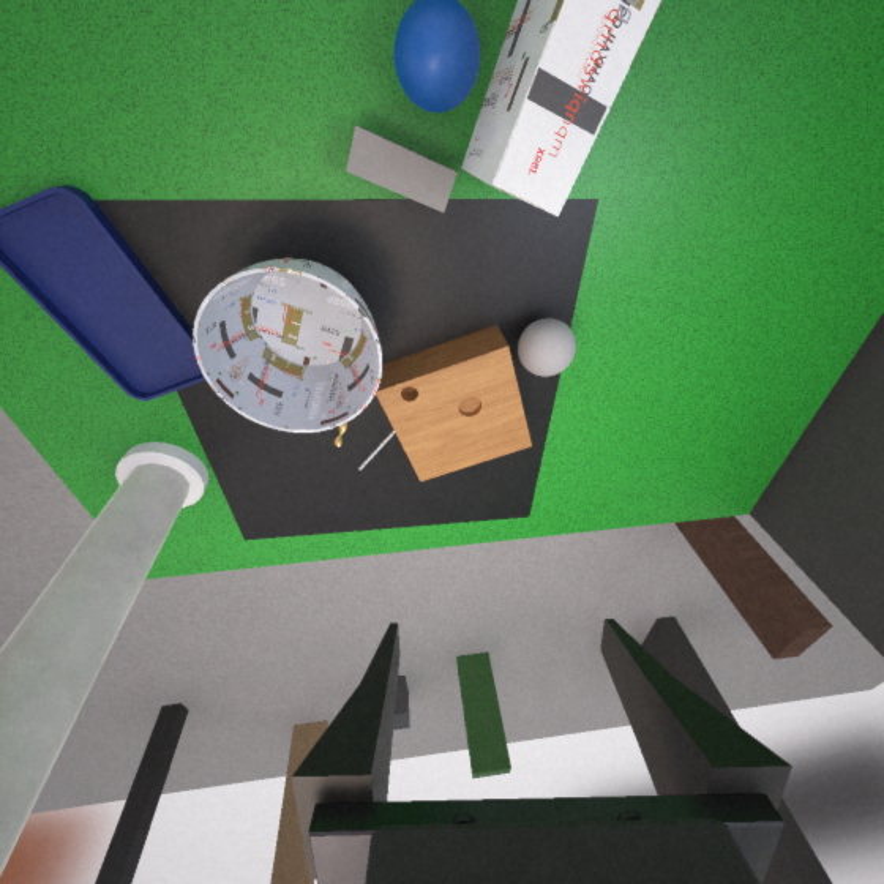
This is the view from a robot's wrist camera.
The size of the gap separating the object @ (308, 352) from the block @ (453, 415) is 16 mm.
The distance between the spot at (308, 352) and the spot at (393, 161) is 188 mm.
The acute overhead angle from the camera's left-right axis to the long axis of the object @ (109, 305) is 72 deg.
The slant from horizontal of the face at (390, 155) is 1 deg.
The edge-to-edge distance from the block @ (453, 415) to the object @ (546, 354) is 11 mm.
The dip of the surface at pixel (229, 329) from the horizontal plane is 77 deg.
